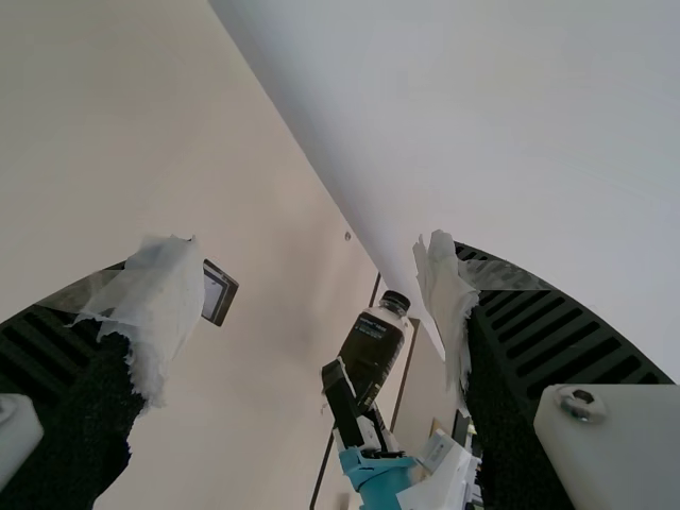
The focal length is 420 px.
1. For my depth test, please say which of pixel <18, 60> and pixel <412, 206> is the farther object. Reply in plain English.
Between pixel <18, 60> and pixel <412, 206>, the one lying at greater depth is pixel <412, 206>.
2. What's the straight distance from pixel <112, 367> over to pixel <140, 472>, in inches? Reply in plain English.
The estimated distance from pixel <140, 472> to pixel <112, 367> is 14.6 inches.
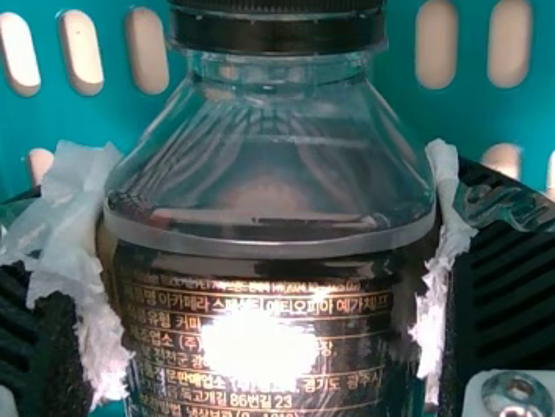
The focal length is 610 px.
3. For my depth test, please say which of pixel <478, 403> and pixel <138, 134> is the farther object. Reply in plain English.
Between pixel <478, 403> and pixel <138, 134>, the one lying at greater depth is pixel <138, 134>.
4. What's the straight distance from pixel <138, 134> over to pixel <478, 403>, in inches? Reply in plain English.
The estimated distance from pixel <478, 403> to pixel <138, 134> is 5.0 inches.
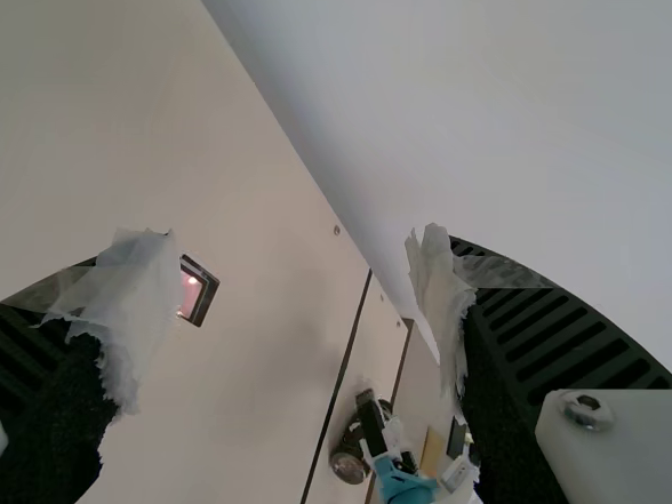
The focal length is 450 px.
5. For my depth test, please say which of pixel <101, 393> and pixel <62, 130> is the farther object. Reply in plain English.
Between pixel <101, 393> and pixel <62, 130>, the one lying at greater depth is pixel <62, 130>.
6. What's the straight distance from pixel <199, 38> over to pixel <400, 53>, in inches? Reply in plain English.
The estimated distance from pixel <400, 53> to pixel <199, 38> is 7.8 inches.
